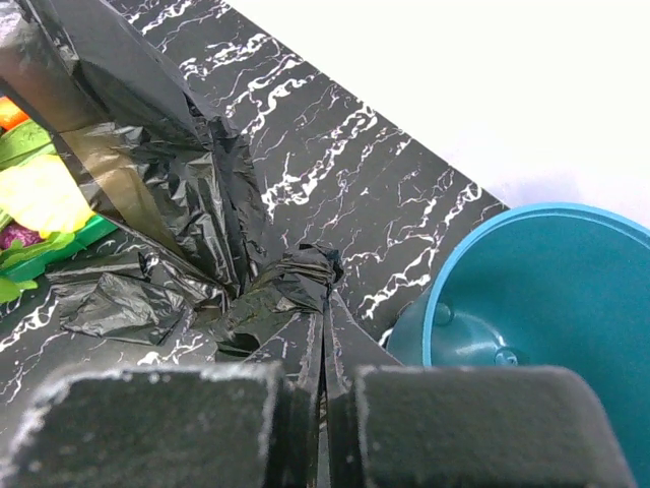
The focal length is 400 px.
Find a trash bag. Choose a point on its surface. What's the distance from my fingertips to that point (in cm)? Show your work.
Where the fingertips would meet: pixel (324, 300), depth ≈ 14.9 cm
Trash bag: pixel (156, 163), depth ≈ 18.8 cm
Ahead = object depth - fingertip depth = 18.8 - 14.9 = 3.9 cm
Right of the fingertips ≈ -8.0 cm
Down from the fingertips ≈ -6.0 cm
Total distance = √(ahead² + right² + down²) = √(3.9² + (-8.0)² + (-6.0)²) = 10.7 cm
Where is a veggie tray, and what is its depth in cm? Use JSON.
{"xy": [48, 223], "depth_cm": 46.3}
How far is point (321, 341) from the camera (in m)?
0.098
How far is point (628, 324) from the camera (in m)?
0.373
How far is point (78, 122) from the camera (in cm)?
16.9
